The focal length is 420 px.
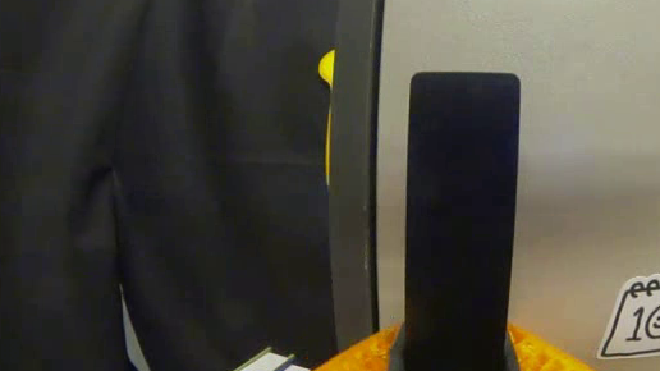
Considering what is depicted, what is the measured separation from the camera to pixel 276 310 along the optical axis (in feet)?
2.336

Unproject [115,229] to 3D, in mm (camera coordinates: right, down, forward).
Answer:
(-494, 115, 856)

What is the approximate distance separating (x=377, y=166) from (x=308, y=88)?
547mm

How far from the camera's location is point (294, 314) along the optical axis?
0.696m

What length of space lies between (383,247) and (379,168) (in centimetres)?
3.2

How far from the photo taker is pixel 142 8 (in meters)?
0.851

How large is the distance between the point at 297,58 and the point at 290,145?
164 mm

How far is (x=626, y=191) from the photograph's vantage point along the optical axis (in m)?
0.114

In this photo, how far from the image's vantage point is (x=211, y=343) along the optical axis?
0.792m

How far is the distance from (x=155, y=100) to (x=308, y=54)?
1.249 ft

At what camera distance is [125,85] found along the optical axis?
2.819 feet

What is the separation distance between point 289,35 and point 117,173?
1.739ft

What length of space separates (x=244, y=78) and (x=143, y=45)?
348 mm

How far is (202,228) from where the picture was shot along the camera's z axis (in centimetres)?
77.3

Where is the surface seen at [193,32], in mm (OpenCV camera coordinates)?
(-302, -341, 786)

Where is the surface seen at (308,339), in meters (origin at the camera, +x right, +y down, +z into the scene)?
(-0.053, 0.302, 0.689)

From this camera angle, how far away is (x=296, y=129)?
0.674 meters

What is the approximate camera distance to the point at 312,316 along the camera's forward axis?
68.1cm
